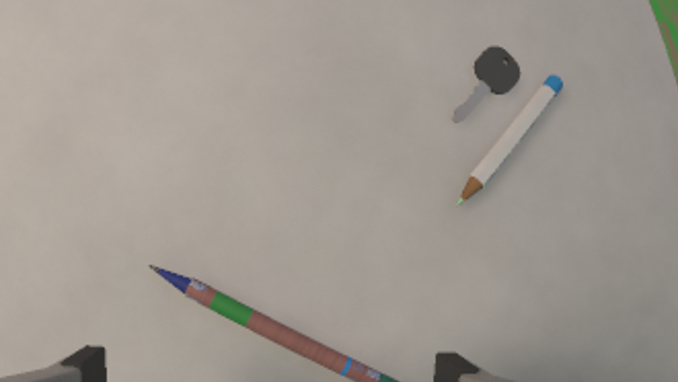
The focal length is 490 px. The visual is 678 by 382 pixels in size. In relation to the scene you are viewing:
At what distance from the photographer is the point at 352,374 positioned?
8.85 inches

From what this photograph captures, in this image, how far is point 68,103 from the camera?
22.3 cm

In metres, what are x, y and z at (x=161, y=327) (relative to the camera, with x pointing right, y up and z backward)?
(-0.088, -0.067, -0.223)

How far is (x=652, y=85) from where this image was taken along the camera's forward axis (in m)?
0.270

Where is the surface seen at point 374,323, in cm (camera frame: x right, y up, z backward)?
(1.9, -6.6, -23.7)

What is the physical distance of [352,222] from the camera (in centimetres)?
23.9

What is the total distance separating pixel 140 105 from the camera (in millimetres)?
228

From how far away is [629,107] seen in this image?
266mm

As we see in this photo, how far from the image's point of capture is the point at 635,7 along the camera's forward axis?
0.895 ft

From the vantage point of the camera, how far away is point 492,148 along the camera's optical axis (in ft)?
0.804
